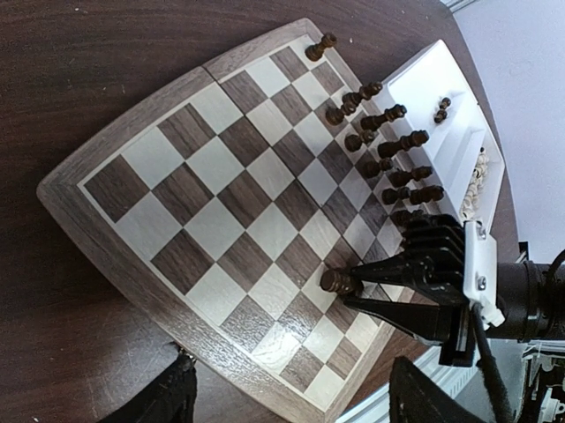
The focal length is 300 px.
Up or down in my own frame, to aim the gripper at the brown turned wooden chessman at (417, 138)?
up

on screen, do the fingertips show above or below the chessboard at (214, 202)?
below

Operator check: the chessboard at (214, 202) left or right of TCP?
left

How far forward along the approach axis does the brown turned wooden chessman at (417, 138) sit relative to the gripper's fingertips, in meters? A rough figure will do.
0.19 meters

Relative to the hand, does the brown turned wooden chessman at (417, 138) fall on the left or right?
right

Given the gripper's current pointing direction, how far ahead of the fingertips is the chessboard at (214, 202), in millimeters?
114 millimeters

